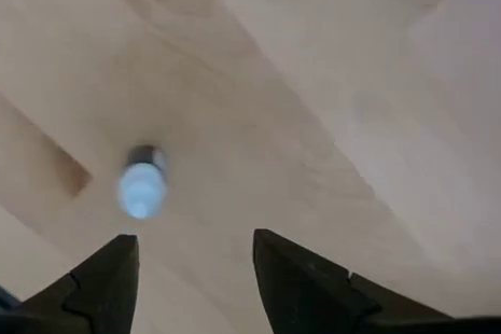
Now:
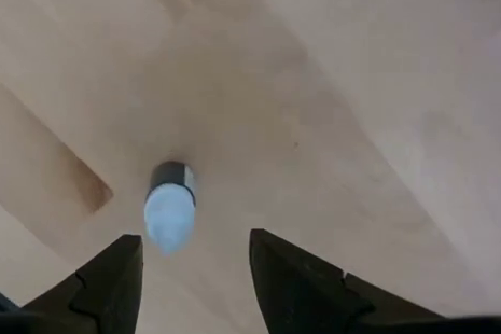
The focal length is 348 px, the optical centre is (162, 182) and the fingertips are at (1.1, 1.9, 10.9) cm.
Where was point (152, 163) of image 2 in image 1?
[126, 147]
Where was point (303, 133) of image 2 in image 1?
[258, 117]
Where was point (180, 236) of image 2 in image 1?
[152, 210]
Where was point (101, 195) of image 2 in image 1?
[81, 179]
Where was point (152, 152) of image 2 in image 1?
[125, 137]
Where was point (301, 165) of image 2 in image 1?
[258, 146]
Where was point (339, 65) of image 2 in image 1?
[285, 55]
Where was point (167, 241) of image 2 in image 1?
[140, 215]
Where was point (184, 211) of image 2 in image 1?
[155, 188]
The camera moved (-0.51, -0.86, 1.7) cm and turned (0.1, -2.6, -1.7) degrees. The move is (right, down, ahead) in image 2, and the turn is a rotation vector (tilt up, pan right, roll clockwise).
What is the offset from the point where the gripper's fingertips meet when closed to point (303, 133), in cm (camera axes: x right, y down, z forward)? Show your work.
Same point in image 1: (258, 117)
Lens distortion: small
Without the rotation = (258, 117) rotated by (-0.1, 2.6, 1.7) degrees = (277, 120)
Shift in x = 277 − 303 = -26 px
Pixels from centre = 277 − 162 = 115 px
Depth = (focal length × move right − pixels from centre × move ahead) ÷ shift = (348 × (-0.51) − 115 × 1.7) ÷ (-26) = (-177.48 − 195.5) ÷ (-26) = -372.98 ÷ (-26) = 14.3 cm
Right of the camera = (x − centre x) × depth ÷ focal length = (303 − 162) × 14.3 ÷ 348 = 5.8 cm
Down from the camera = (y − centre y) × depth ÷ focal length = (133 − 182) × 14.3 ÷ 348 = -2.0 cm
Offset = (right, down, depth) − fingertips = (5.8, -2.0, 14.3) − (1.1, 1.9, 10.9) = (4.7, -3.9, 3.4) cm
Between the fingers? no
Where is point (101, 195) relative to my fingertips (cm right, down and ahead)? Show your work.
Same point in image 1: (81, 179)
Lens distortion: small
Without the rotation = (81, 179) rotated by (-0.1, 2.6, 1.7) degrees = (98, 177)
Shift in y = 177 − 195 = -18 px
Pixels from centre = 177 − 182 = -5 px
Depth = (focal length × move down − pixels from centre × move ahead) ÷ shift = (348 × (-0.86) − (-5) × 1.7) ÷ (-18) = (-299.28 − (-8.5)) ÷ (-18) = -290.78 ÷ (-18) = 16.2 cm
Right of the camera = (x − centre x) × depth ÷ focal length = (101 − 162) × 16.2 ÷ 348 = -2.8 cm
Down from the camera = (y − centre y) × depth ÷ focal length = (195 − 182) × 16.2 ÷ 348 = 0.6 cm
Offset = (right, down, depth) − fingertips = (-2.8, 0.6, 16.2) − (1.1, 1.9, 10.9) = (-3.9, -1.3, 5.3) cm
Between the fingers? no
